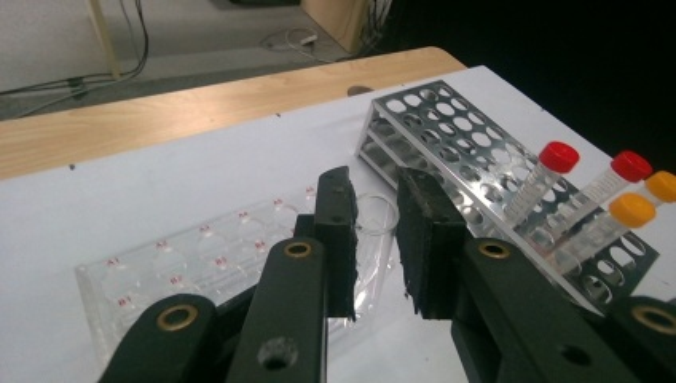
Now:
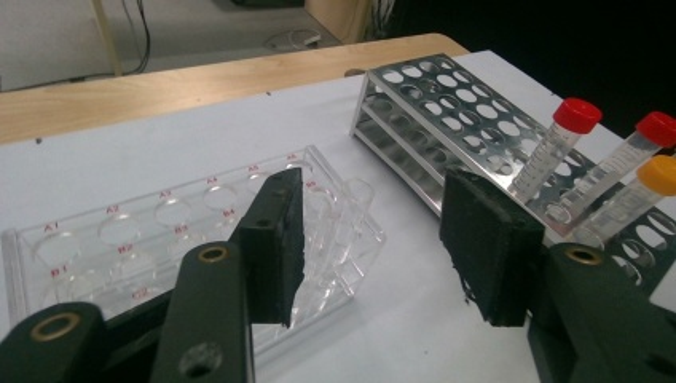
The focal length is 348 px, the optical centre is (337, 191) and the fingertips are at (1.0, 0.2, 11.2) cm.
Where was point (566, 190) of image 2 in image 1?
[550, 215]
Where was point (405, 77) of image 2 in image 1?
[407, 106]
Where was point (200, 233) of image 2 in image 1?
[236, 264]
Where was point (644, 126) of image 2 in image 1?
[616, 164]
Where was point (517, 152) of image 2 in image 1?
[508, 180]
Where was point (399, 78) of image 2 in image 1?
[401, 108]
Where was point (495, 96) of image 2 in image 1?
[489, 123]
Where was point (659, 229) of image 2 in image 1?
[630, 249]
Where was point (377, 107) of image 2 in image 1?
[379, 131]
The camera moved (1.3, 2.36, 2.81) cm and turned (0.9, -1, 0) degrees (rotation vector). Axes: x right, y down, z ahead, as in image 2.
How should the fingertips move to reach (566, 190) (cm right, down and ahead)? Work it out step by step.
In image 1: (550, 215)
Lens distortion: small
Corrected for the turn = (550, 215) rotated by (-0.9, 1, 0) degrees = (559, 221)
Parallax in y = 221 − 190 = 31 px
Pixels from centre = 221 − 191 = 30 px
Depth = (focal length × move down − pixels from centre × move ahead) ÷ parallax = (348 × 2.36 − 30 × 2.81) ÷ 31 = (821.28 − 84.3) ÷ 31 = 736.98 ÷ 31 = 23.8 cm
Right of the camera = (x − centre x) × depth ÷ focal length = (566 − 337) × 23.8 ÷ 348 = 15.7 cm
Down from the camera = (y − centre y) × depth ÷ focal length = (190 − 191) × 23.8 ÷ 348 = -0.1 cm
From the fingertips = (right, down, depth) − fingertips = (15.7, -0.1, 23.8) − (1.0, 0.2, 11.2) = (14.7, -0.3, 12.6) cm
Between the fingers? no
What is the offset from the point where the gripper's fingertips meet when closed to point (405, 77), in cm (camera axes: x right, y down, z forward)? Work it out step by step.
In image 1: (407, 106)
Lens distortion: small
Corrected for the turn = (407, 106) rotated by (-0.9, 1, 0) degrees = (413, 111)
Parallax in y = 111 − 77 = 34 px
Pixels from centre = 111 − 191 = -80 px
Depth = (focal length × move down − pixels from centre × move ahead) ÷ parallax = (348 × 2.36 − (-80) × 2.81) ÷ 34 = (821.28 − (-224.8)) ÷ 34 = 1046.08 ÷ 34 = 30.8 cm
Right of the camera = (x − centre x) × depth ÷ focal length = (405 − 337) × 30.8 ÷ 348 = 6.0 cm
Down from the camera = (y − centre y) × depth ÷ focal length = (77 − 191) × 30.8 ÷ 348 = -10.1 cm
From the fingertips = (right, down, depth) − fingertips = (6.0, -10.1, 30.8) − (1.0, 0.2, 11.2) = (5.0, -10.3, 19.6) cm
Between the fingers? no
